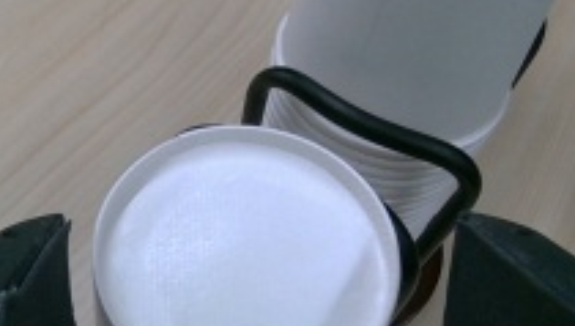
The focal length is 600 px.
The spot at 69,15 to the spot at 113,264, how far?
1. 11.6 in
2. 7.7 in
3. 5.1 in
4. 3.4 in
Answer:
1
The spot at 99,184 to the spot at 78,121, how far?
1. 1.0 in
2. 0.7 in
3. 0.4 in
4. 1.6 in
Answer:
4
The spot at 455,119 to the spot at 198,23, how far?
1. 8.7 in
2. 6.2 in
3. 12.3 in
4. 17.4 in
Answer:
1
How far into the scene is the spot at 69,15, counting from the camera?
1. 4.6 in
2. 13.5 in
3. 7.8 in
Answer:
2
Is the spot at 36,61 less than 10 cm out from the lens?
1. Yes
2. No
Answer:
2
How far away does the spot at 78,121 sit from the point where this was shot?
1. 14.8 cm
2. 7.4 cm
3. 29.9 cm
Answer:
3
